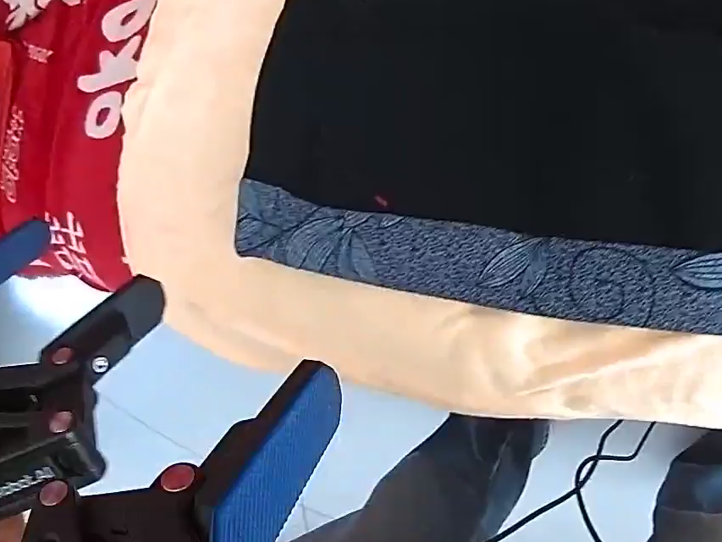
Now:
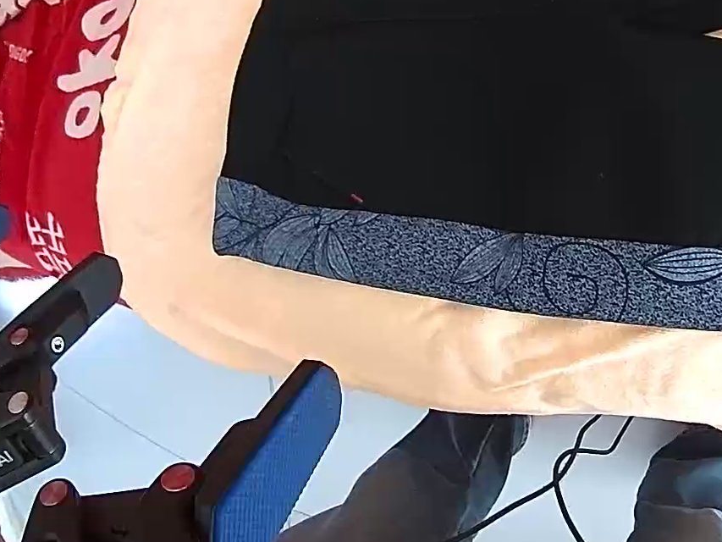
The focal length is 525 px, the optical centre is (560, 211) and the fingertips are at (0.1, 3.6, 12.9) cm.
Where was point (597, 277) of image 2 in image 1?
[623, 282]
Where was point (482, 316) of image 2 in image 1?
[508, 320]
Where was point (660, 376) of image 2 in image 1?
[685, 382]
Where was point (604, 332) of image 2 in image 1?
[630, 337]
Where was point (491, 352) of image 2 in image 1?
[515, 356]
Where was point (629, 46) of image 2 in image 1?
[653, 49]
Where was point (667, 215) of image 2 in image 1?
[692, 221]
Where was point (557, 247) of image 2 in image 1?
[583, 252]
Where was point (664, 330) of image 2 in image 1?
[691, 336]
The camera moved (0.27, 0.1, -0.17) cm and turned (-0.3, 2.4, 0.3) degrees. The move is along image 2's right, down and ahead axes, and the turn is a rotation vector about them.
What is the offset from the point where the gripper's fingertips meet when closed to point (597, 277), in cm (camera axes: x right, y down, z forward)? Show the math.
Match in image 1: (623, 282)
Lens distortion: small
Corrected for the turn = (623, 282) rotated by (0.3, -2.4, -0.3) degrees = (601, 279)
Parallax in x = 601 - 597 = 4 px, too small to triangulate
Depth ~ 29.5 cm
Right of the camera = (x - centre x) * depth / focal length = (597 - 560) * 29.5 / 525 = 2.1 cm
Down from the camera = (y - centre y) * depth / focal length = (277 - 211) * 29.5 / 525 = 3.7 cm
From the fingertips = (right, down, depth) - fingertips = (2.1, 3.7, 29.5) - (0.1, 3.6, 12.9) = (2.0, 0.1, 16.6) cm
If I closed now, would that point be between the fingertips? no
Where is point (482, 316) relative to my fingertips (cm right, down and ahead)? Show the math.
Match in image 1: (508, 320)
Lens distortion: small
Corrected for the turn = (508, 320) rotated by (0.3, -2.4, -0.3) degrees = (486, 318)
Parallax in x = 486 - 482 = 4 px, too small to triangulate
Depth ~ 33.0 cm
Right of the camera = (x - centre x) * depth / focal length = (482 - 560) * 33.0 / 525 = -4.9 cm
Down from the camera = (y - centre y) * depth / focal length = (316 - 211) * 33.0 / 525 = 6.6 cm
From the fingertips = (right, down, depth) - fingertips = (-4.9, 6.6, 33.0) - (0.1, 3.6, 12.9) = (-5.0, 3.0, 20.1) cm
If I closed now, would that point be between the fingertips? no
